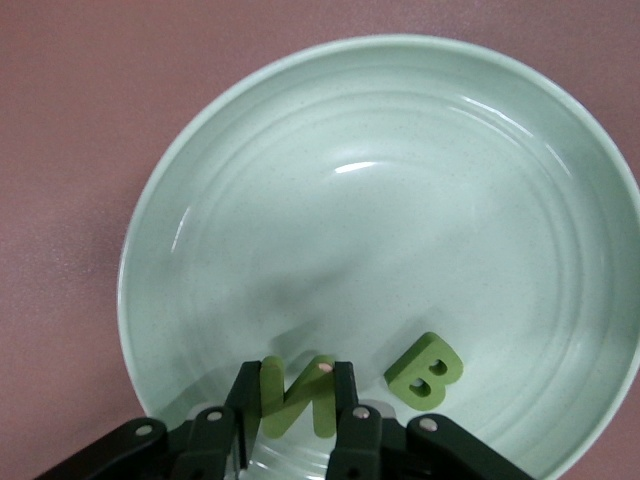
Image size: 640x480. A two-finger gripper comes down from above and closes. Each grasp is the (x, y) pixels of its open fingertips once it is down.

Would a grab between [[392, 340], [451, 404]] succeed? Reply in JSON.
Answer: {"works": true}

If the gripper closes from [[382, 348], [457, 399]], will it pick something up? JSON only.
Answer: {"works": true}

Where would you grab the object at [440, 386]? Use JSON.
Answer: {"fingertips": [[360, 419], [486, 319]]}

